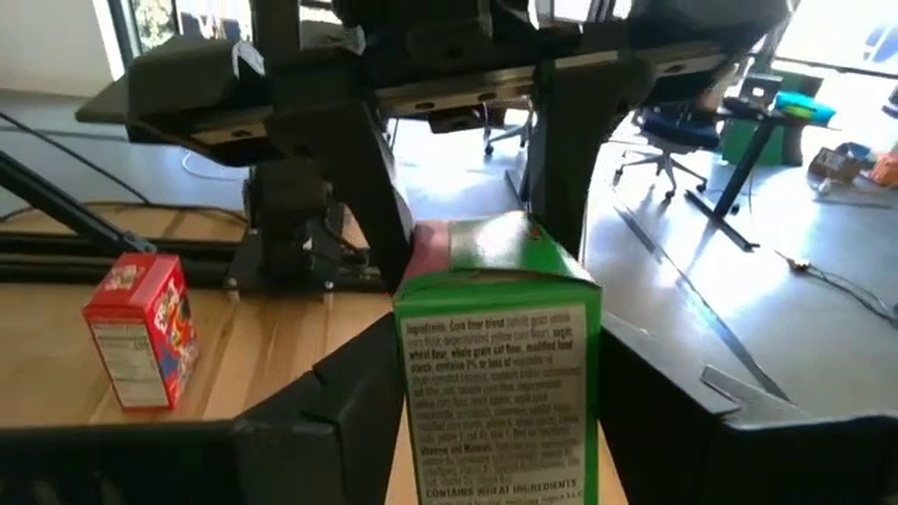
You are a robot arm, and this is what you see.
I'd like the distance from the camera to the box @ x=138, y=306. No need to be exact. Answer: about 34 cm
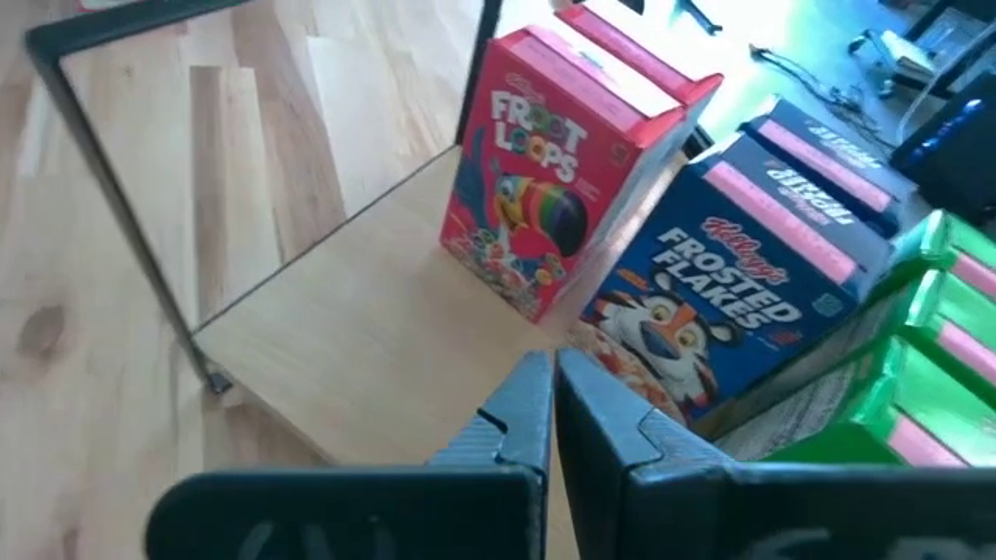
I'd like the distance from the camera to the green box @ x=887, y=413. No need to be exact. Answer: about 14 cm
